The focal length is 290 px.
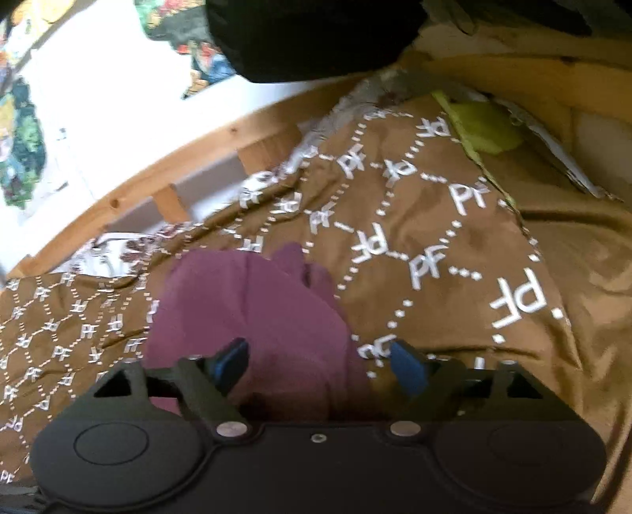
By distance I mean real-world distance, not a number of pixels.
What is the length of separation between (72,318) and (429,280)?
575mm

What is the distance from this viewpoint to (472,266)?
0.561 ft

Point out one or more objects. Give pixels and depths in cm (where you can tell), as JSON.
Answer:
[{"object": "garment", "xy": [256, 312]}, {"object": "yellow-green cloth", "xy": [486, 125], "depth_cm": 25.1}, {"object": "wooden bed rail", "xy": [190, 170], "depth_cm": 49.1}]

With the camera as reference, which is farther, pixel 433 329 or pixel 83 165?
pixel 83 165

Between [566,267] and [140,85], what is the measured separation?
2.311ft

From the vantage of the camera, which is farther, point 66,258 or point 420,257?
point 66,258

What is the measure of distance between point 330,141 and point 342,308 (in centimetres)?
20.3

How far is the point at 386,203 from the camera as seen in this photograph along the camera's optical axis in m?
0.25

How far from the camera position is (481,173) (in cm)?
21.7

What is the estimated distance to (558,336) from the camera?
10.7 centimetres

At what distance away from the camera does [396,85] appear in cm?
33.4

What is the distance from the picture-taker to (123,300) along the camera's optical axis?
0.38 metres

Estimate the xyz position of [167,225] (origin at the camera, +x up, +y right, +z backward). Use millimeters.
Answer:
(96, -305, -532)

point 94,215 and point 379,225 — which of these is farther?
point 94,215

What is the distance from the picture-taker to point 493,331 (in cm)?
13.6

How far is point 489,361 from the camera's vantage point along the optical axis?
0.429 ft

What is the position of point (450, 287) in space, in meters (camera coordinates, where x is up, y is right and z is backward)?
(-0.009, 0.083, -0.175)

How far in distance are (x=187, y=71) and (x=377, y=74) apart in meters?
0.37
